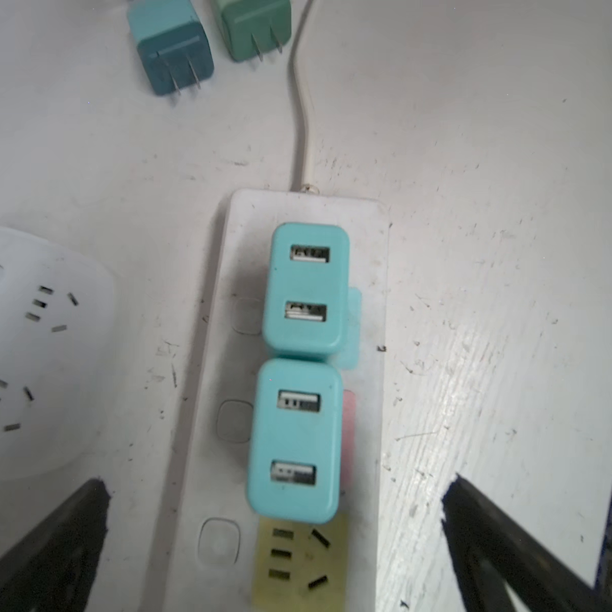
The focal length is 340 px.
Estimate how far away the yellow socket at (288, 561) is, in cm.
12.8
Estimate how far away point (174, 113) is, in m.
0.219
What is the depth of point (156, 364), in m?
0.179
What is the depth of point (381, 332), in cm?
14.8
